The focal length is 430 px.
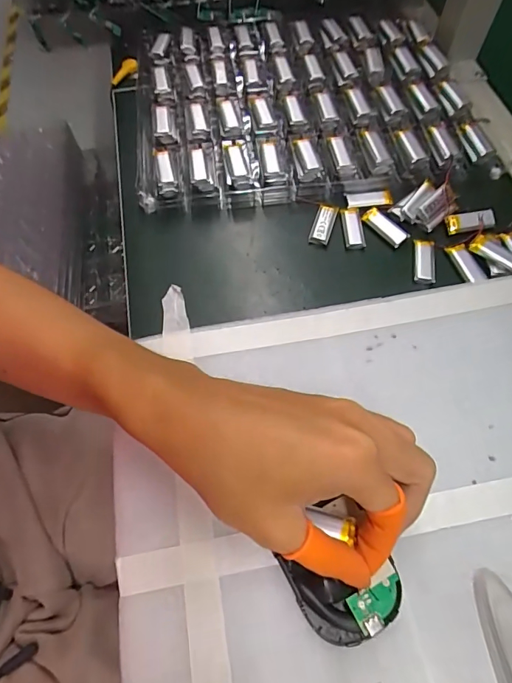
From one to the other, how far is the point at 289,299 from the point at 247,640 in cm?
21.7

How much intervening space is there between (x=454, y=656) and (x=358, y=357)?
17.2 centimetres

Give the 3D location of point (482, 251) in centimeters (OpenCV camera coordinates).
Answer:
(17.8, -7.0, 33.8)

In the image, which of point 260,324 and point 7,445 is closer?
point 260,324

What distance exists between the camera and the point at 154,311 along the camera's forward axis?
32.7 cm

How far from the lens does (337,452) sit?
184 mm

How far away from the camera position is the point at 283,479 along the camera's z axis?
0.603ft

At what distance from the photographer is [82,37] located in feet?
1.551

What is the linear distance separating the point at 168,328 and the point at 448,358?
0.647 feet

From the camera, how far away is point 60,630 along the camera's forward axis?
13.33 inches

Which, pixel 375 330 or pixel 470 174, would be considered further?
pixel 470 174

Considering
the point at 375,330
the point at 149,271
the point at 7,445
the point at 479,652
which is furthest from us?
the point at 7,445

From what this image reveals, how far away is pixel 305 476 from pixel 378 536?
6.0 cm

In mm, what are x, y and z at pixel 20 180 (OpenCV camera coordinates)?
(-343, -235, 628)

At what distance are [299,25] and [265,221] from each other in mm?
246

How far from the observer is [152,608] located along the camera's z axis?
0.755ft

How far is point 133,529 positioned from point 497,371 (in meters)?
0.252

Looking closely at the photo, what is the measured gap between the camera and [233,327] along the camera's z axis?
306 mm

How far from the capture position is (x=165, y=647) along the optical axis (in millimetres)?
222

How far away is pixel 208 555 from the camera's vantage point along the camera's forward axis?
24.0 centimetres

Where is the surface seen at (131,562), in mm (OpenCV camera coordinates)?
(-69, 123, 240)

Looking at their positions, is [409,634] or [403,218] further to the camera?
[403,218]

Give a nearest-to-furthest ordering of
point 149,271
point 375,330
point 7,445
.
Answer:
point 375,330 < point 149,271 < point 7,445
